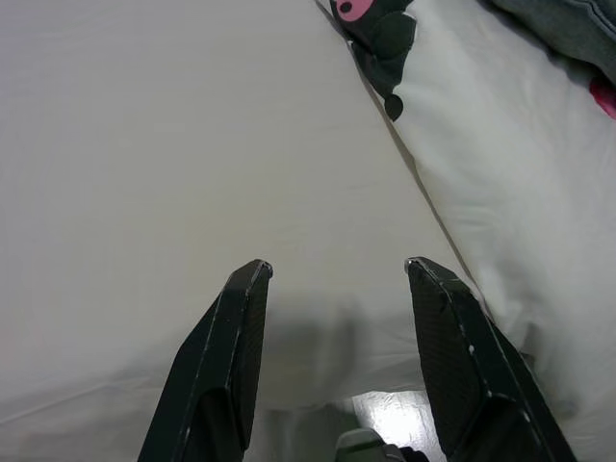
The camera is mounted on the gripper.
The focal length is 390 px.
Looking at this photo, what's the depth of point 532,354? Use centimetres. 24 centimetres, roughly.
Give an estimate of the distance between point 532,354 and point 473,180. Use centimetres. Around 11 centimetres, point to point.
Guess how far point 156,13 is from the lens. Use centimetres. 36 centimetres or so.
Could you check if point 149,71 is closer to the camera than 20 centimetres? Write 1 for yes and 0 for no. 0
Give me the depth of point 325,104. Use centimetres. The depth is 29 centimetres.
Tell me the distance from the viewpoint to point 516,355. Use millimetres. The camera is 72 millimetres from point 516,355.
